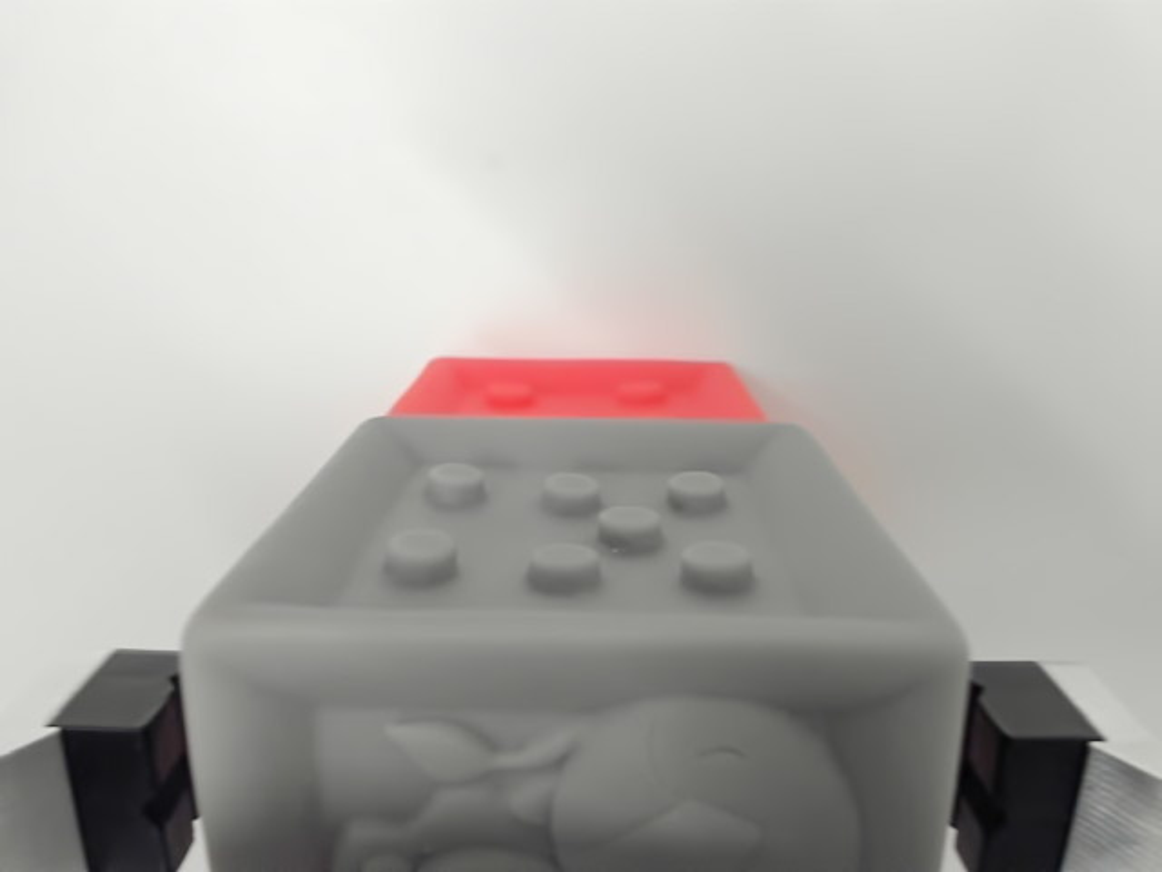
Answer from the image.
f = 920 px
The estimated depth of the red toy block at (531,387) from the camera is 14.7cm.
